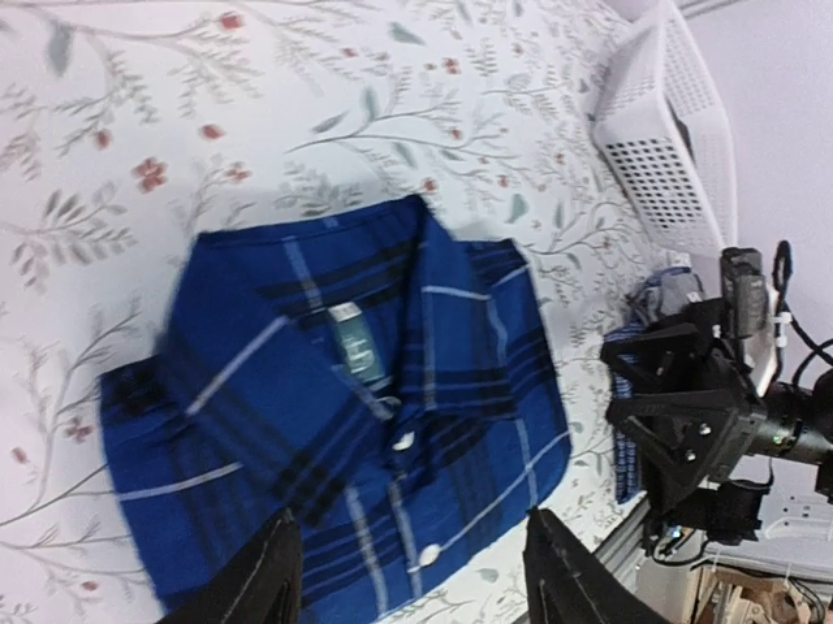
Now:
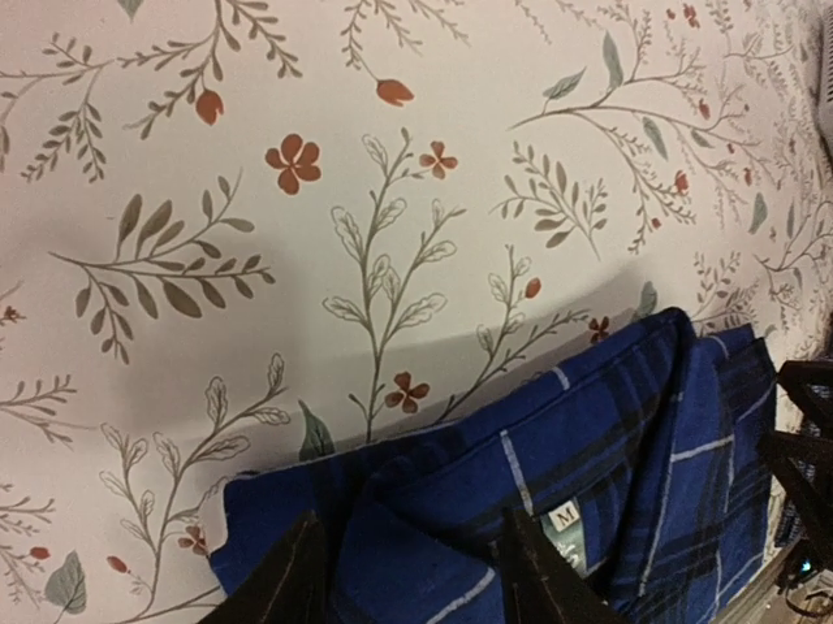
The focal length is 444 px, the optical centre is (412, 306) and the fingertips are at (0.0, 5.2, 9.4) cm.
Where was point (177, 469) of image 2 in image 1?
[68, 370]
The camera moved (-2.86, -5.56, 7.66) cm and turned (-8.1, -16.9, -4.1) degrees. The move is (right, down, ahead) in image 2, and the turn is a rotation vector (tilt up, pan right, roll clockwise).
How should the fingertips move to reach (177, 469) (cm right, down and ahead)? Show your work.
In image 1: (68, 370)
Lens distortion: noticeable, but triangulation still works here
Corrected for the turn = (68, 370) rotated by (8.1, 16.9, 4.1) degrees = (243, 285)
Disparity in y = 285 − 469 = -184 px
Pixels from centre = 285 − 306 = -21 px
Depth = (focal length × move down − pixels from centre × move ahead) ÷ disparity = (444 × (-5.56) − (-21) × 7.66) ÷ (-184) = (-2468.64 − (-160.86)) ÷ (-184) = -2307.78 ÷ (-184) = 12.5 cm
Right of the camera ≈ -7.7 cm
Down from the camera ≈ 5.4 cm
From the fingertips = (right, down, depth) − fingertips = (-7.7, 5.4, 12.5) − (0.0, 5.2, 9.4) = (-7.7, 0.2, 3.1) cm
Between the fingers? no
